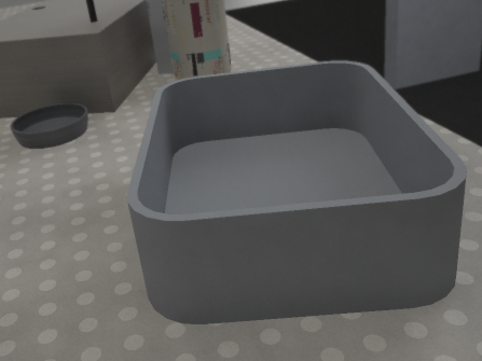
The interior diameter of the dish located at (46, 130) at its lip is 54 millimeters.
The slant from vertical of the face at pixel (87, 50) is 0 deg.
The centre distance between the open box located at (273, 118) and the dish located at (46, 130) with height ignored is 203 millimeters.
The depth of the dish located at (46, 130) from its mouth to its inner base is 10 millimeters.
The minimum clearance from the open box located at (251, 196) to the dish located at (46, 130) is 85 millimeters.
